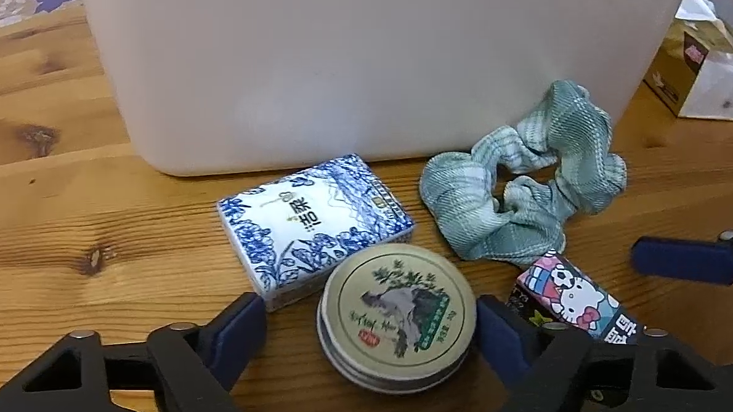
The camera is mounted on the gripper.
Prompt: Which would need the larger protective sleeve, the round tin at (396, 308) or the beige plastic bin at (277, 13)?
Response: The beige plastic bin.

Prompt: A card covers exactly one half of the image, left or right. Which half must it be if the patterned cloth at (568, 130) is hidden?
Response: Right.

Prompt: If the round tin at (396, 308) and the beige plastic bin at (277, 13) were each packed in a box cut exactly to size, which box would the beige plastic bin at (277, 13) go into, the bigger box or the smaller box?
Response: The bigger box.

